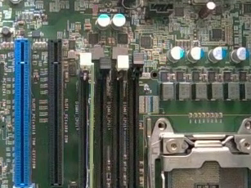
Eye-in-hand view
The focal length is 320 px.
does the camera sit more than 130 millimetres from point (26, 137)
yes
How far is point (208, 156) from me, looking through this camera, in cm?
~20.7 centimetres
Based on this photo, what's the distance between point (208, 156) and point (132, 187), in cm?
~5.1 centimetres
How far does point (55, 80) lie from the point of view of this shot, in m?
~0.197 metres
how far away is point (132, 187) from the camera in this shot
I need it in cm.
~20.3 centimetres
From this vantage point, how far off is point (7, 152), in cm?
~19.4 centimetres
